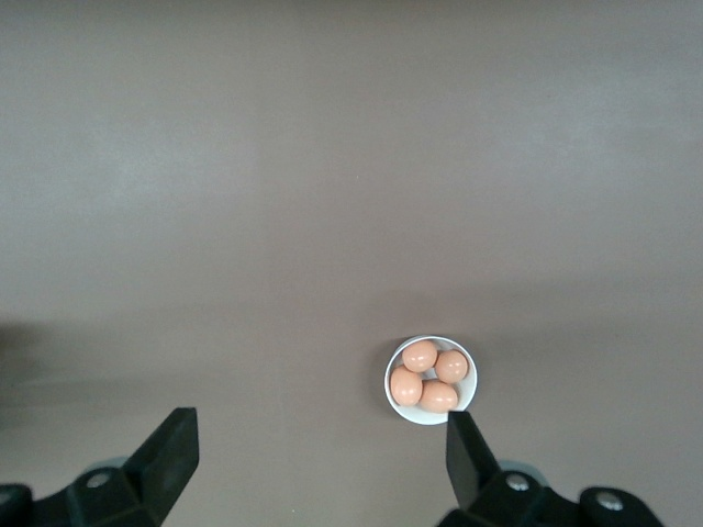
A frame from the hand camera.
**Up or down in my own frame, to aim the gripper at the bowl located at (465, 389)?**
down

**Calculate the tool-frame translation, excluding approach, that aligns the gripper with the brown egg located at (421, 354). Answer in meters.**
0.099 meters to the right, 0.096 meters down

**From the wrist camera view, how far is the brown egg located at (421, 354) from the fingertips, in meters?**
about 0.390 meters

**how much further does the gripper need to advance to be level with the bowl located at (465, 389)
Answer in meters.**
about 0.377 meters

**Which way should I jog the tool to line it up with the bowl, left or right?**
right

